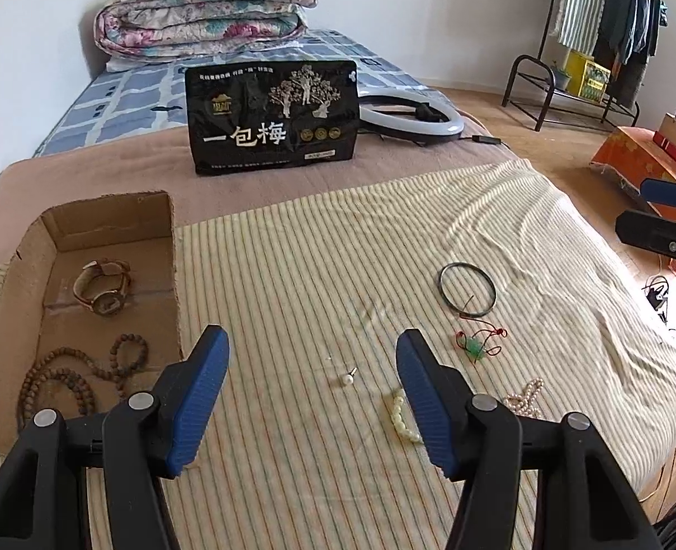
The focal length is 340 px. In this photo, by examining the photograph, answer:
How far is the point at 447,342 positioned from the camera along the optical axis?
0.307 meters

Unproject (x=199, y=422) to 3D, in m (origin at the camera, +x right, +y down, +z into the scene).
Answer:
(-0.037, 0.041, 0.083)

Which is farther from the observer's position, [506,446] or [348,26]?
[348,26]

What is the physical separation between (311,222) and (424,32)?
1.767 metres

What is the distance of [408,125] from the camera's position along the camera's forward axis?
525 mm

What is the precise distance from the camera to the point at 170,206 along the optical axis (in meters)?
0.306

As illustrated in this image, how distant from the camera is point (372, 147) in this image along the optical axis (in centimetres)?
53.0

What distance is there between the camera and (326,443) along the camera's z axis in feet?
0.780

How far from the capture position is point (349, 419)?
0.825 feet

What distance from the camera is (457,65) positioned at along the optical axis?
172.2 centimetres

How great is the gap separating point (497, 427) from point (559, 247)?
1.503 ft

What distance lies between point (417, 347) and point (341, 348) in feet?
0.639

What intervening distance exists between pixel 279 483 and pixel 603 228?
1.412 m

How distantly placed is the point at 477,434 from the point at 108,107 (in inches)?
36.03

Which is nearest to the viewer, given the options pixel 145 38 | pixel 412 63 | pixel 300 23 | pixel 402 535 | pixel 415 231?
pixel 402 535

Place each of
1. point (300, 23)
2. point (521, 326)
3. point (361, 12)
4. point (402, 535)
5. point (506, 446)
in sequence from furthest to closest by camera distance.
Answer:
point (361, 12) > point (300, 23) > point (521, 326) > point (402, 535) > point (506, 446)

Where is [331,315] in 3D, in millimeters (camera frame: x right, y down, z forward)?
(-5, 37, 313)

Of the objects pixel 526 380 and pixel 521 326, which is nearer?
pixel 526 380

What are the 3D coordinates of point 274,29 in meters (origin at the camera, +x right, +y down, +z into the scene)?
(-0.199, -0.813, 0.925)

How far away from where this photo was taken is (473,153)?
56.4 centimetres

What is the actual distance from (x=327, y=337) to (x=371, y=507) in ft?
0.490

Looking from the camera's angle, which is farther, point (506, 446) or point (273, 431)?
point (273, 431)

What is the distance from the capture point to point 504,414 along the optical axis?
0.237 ft
